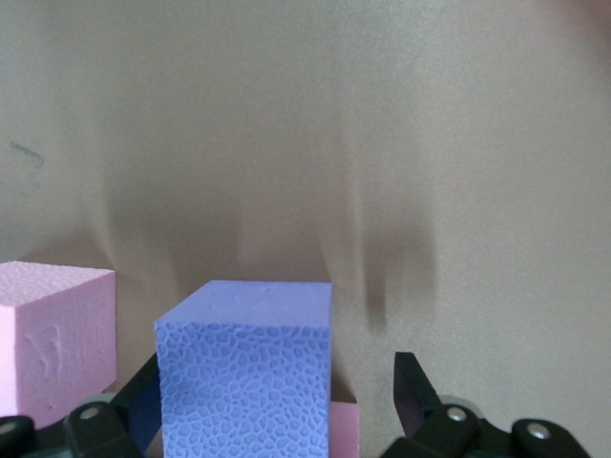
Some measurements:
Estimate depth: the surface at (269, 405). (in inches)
approximately 4.9 in
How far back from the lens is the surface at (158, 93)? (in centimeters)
approximately 17.8 cm
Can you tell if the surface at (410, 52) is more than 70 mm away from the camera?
yes
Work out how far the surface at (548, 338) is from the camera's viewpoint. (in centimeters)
approximately 17.0 cm
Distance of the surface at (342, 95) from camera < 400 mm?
yes
